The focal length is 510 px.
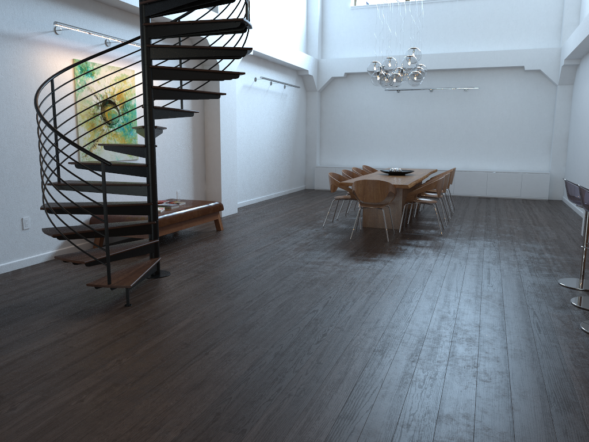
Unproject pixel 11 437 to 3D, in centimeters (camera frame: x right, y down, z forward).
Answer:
(-132, 101, 238)

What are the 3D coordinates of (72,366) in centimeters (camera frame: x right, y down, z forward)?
(-135, 89, 311)

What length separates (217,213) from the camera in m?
7.56

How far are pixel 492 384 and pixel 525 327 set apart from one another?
1079 mm

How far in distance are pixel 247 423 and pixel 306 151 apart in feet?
37.6

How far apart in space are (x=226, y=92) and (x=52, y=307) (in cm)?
548

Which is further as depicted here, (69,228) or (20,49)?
(20,49)

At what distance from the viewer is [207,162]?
8.79m

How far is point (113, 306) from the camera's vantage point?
166 inches

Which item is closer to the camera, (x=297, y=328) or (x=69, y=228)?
(x=297, y=328)

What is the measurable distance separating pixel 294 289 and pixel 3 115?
339cm

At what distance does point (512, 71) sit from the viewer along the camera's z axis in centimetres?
1184

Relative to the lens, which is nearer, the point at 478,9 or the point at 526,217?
the point at 526,217

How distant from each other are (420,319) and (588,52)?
8.24 meters

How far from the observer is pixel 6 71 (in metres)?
5.09

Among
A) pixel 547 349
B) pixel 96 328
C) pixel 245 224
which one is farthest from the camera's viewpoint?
pixel 245 224

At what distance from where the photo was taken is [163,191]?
25.3 feet

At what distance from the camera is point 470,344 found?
3483 millimetres

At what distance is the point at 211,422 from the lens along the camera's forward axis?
2.52 metres

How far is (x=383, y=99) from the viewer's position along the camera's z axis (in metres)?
13.0

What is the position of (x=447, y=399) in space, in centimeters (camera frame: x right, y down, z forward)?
(83, 96, 275)

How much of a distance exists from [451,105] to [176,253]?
28.9 ft

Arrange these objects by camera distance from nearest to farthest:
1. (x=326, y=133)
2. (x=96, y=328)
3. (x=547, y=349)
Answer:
(x=547, y=349) < (x=96, y=328) < (x=326, y=133)
